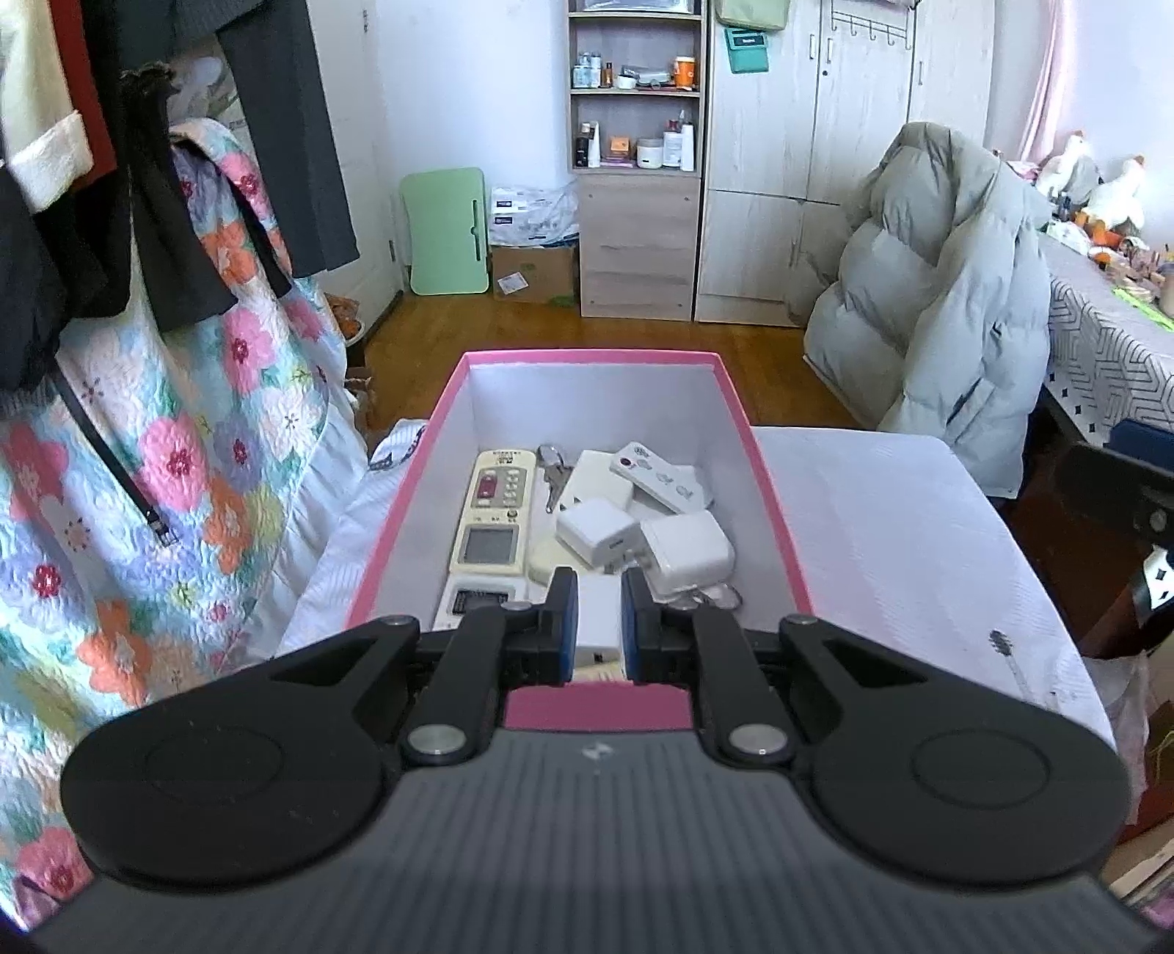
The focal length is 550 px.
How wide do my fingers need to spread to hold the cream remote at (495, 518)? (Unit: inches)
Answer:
2.0 inches
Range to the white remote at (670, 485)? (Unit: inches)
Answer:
17.0 inches
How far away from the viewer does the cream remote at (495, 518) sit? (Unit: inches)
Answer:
15.7 inches
